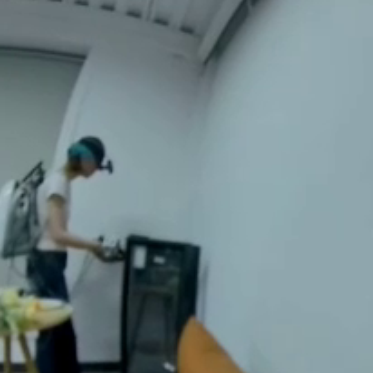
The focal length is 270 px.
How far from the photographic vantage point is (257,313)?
77.5 centimetres

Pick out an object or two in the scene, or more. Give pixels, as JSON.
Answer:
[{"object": "person", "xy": [53, 272]}]

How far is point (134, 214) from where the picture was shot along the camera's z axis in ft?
7.95

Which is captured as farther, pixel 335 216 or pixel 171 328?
pixel 171 328

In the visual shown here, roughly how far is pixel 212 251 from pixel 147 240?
14.64 inches

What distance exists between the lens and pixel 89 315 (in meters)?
2.22

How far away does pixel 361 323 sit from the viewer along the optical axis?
36.4 centimetres

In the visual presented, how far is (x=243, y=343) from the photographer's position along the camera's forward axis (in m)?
0.84

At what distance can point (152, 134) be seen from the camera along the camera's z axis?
256.9cm

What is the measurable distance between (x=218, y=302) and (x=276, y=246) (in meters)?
0.56

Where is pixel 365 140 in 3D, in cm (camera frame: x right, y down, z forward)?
(34.3, -11.9, 49.9)

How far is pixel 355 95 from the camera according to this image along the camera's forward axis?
0.57 metres

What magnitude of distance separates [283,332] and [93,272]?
197.2cm

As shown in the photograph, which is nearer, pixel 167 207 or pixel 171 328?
pixel 171 328

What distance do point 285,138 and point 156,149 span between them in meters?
1.76

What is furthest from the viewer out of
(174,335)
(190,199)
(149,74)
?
(149,74)

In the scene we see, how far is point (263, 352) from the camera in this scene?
68.6 centimetres

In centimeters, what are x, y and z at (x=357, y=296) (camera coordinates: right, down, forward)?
(29.3, 18.6, 39.4)
